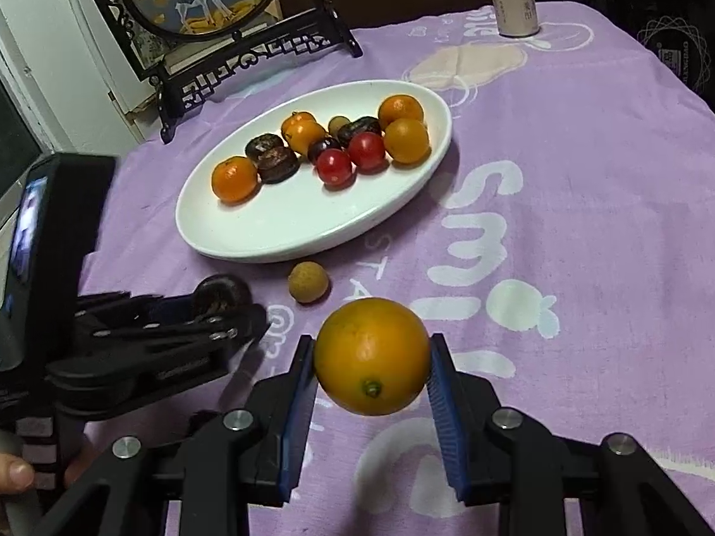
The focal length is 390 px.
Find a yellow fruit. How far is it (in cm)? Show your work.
Location: (371, 353)
Opposite edges: (313, 356), (430, 356)
Size in the image = 430 − 313 = 117 px
Actual size ≈ 3.3 cm
Distance from the camera = focal length × actual size / size in the image = 390 × 3.3 / 117 = 11.0 cm
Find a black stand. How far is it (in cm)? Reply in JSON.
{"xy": [315, 30], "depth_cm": 63.0}
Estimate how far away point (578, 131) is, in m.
0.28
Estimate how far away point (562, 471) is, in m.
0.06
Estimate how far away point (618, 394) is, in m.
0.14
